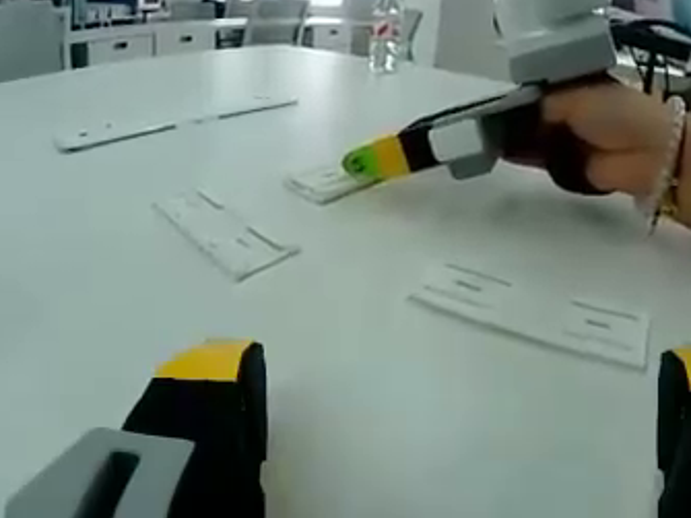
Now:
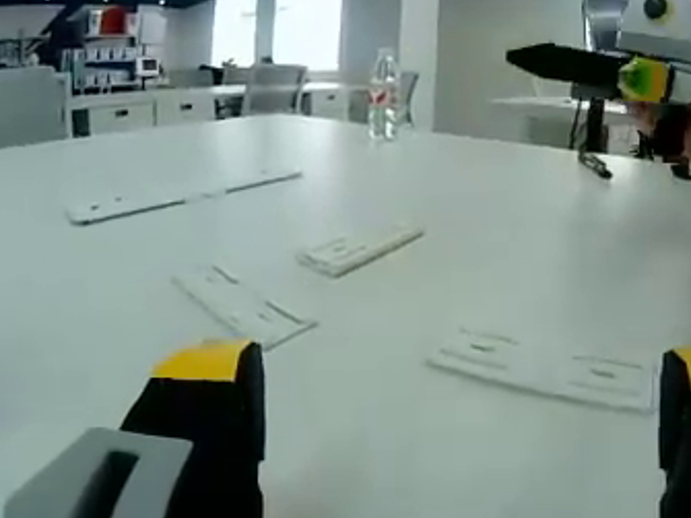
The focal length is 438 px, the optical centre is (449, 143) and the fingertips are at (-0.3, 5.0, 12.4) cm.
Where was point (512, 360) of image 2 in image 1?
[501, 301]
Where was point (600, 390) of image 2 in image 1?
[592, 341]
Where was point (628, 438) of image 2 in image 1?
[619, 395]
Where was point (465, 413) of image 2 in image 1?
[448, 356]
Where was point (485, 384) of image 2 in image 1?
[473, 325]
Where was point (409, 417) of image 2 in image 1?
[389, 357]
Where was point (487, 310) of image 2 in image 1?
[477, 248]
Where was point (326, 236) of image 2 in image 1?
[316, 162]
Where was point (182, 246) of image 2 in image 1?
[168, 172]
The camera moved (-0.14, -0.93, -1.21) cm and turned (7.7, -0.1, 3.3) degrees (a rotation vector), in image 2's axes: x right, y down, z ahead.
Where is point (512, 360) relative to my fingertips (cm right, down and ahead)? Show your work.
Same point in image 1: (501, 301)
Lens distortion: too large to triangulate
Depth ~ 19.1 cm
Right of the camera ~ 3.0 cm
Down from the camera ~ 10.4 cm
From the fingertips = (right, down, depth) - fingertips = (3.0, 10.4, 19.1) - (-0.3, 5.0, 12.4) = (3.3, 5.4, 6.7) cm
Between the fingers? no
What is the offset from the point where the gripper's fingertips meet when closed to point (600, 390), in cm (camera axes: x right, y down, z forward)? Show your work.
Same point in image 1: (592, 341)
Lens distortion: too large to triangulate
Depth ~ 16.4 cm
Right of the camera ~ 6.7 cm
Down from the camera ~ 11.0 cm
From the fingertips = (right, down, depth) - fingertips = (6.7, 11.0, 16.4) - (-0.3, 5.0, 12.4) = (7.0, 6.0, 4.0) cm
Between the fingers? no
